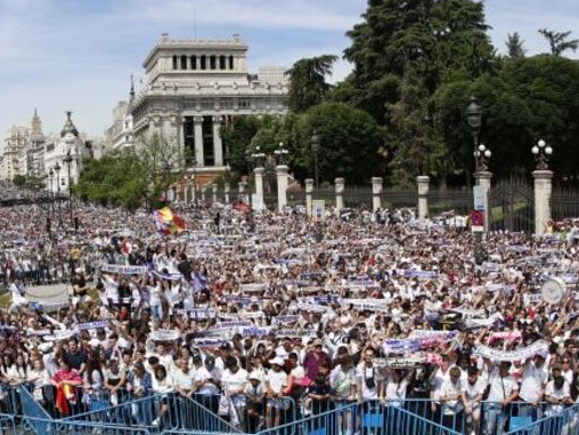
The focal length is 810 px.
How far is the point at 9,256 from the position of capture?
36538 mm

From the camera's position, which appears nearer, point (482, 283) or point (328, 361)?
point (328, 361)

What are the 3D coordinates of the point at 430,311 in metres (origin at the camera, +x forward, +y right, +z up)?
(17.57, 2.96, -1.99)

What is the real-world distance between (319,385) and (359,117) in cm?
6035

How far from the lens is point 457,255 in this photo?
90.3 ft

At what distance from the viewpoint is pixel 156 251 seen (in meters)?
32.4

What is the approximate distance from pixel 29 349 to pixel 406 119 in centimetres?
5126

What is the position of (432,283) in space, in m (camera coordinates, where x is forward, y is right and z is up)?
(21.10, 3.61, -1.69)

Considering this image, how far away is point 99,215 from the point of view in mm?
72008

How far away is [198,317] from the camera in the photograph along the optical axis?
58.8 ft

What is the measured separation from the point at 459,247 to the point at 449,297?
11.4 metres

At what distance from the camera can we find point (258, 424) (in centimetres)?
1221

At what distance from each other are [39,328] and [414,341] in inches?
380

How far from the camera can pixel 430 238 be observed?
3422cm

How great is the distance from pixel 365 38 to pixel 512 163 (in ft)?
81.3

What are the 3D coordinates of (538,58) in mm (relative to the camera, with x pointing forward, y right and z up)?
(55788, 16354, 10472)

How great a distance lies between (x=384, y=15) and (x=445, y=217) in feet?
109

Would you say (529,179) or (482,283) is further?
(529,179)

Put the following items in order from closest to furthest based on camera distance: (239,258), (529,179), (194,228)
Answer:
(239,258) → (194,228) → (529,179)

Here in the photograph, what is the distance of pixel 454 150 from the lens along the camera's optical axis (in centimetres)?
5647

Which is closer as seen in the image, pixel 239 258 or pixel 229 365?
pixel 229 365

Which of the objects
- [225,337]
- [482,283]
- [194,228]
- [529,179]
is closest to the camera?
[225,337]

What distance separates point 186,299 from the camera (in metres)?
21.4
